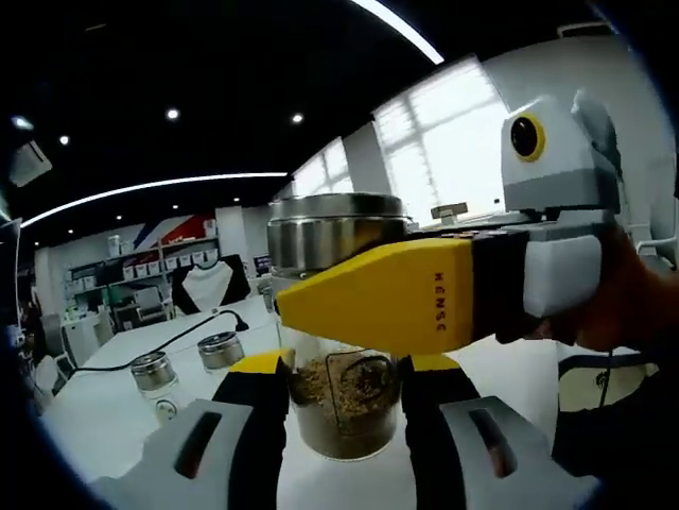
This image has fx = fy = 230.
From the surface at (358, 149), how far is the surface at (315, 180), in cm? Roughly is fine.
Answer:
approx 119 centimeters
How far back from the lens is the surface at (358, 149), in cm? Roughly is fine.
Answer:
The camera is 301 centimeters from the surface at (358, 149).
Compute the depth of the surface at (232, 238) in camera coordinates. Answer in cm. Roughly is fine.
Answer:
Around 482 centimeters.
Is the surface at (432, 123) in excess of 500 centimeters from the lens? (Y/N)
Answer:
N.
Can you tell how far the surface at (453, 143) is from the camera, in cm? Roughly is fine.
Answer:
Looks like 205 centimeters.
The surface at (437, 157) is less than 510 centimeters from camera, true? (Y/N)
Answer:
Y.
